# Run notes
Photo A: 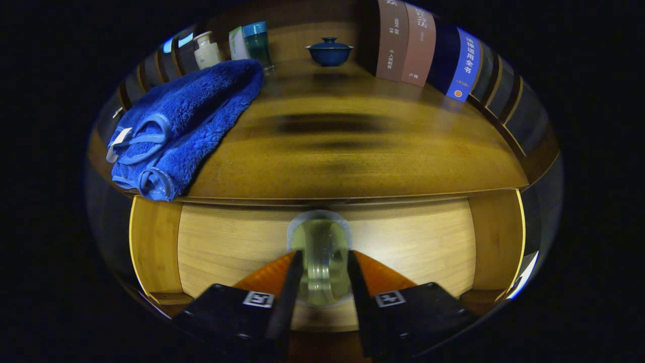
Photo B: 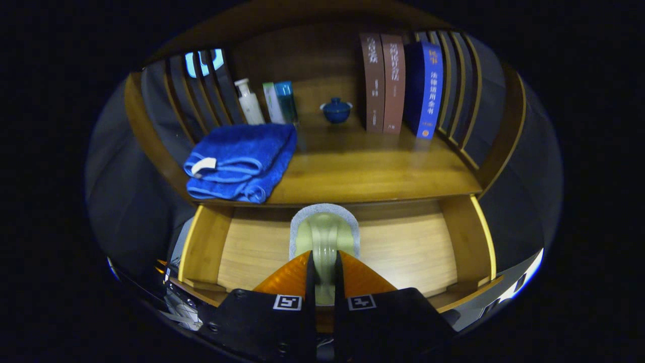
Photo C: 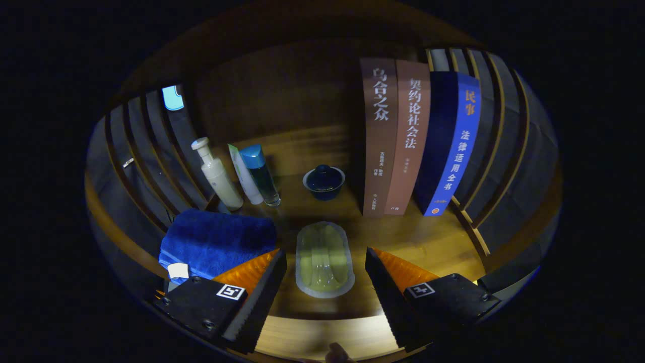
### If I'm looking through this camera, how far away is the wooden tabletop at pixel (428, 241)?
20.8 centimetres

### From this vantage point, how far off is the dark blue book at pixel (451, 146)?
15.4 centimetres

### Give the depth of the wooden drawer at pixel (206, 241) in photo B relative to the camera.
25.0 centimetres

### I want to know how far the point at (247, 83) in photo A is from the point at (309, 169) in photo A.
13.6 centimetres

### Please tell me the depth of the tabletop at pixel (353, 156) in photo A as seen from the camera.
9.9 centimetres

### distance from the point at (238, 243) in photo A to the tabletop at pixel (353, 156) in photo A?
9.8 centimetres

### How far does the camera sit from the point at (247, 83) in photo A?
12.2 centimetres

